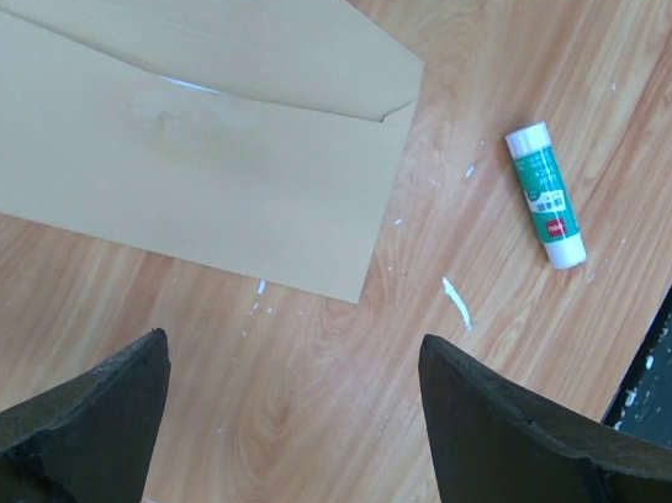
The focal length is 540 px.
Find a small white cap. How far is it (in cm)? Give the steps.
Position in the image: (530, 137)
Edges: (510, 147), (547, 132)
Apparent span = sqrt((547 - 510)^2 + (147 - 132)^2) = 40 px
Physical span ≈ 1.9 cm
Depth = focal length * physical span / apparent span = 540 * 1.9 / 40 = 25.6 cm
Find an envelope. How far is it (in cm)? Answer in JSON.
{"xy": [179, 115], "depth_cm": 26.2}
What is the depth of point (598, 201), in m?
0.291
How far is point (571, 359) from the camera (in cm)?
30.0
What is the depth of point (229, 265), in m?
0.275
